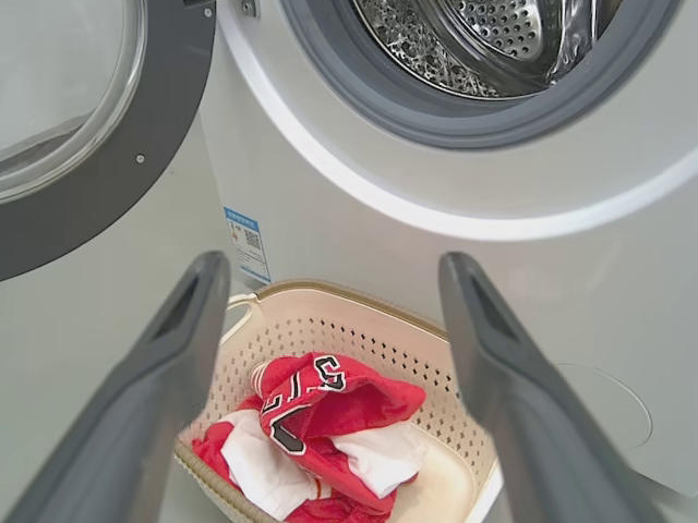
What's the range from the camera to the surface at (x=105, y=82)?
407 millimeters
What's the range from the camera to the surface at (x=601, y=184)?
383 millimeters
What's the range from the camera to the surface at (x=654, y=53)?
320 millimeters
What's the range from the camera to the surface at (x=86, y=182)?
431 millimeters
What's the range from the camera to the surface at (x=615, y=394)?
467 millimeters
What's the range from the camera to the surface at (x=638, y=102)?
340 millimeters
